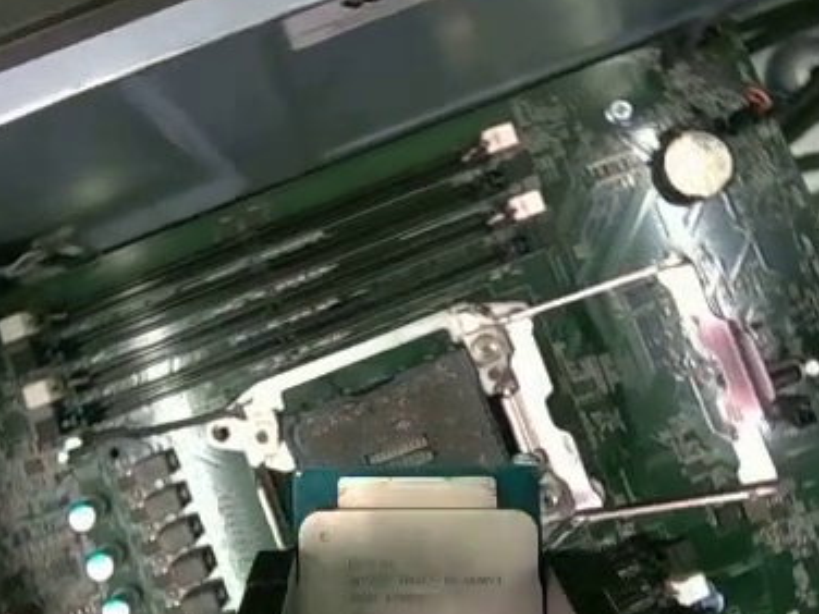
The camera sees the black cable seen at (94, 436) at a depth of 26 centimetres.
